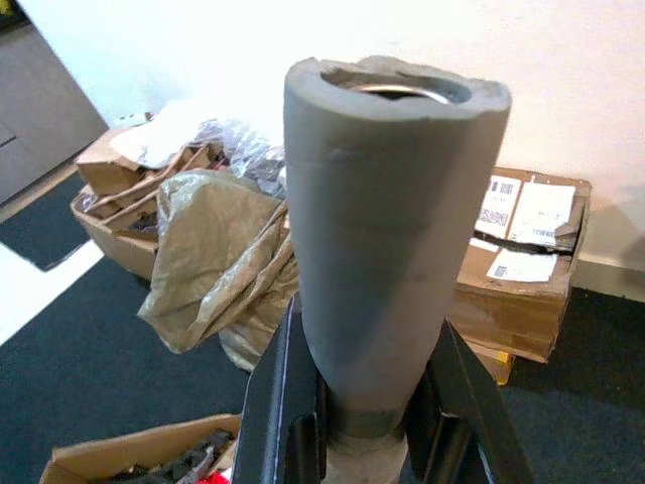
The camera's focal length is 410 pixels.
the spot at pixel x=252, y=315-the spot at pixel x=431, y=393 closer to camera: spot at pixel x=431, y=393
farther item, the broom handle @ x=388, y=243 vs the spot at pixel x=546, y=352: spot at pixel x=546, y=352
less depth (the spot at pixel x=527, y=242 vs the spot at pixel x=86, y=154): spot at pixel x=527, y=242
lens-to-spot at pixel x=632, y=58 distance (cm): 60.2
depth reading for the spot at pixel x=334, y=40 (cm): 85.1
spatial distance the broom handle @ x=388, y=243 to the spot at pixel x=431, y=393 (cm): 2.8
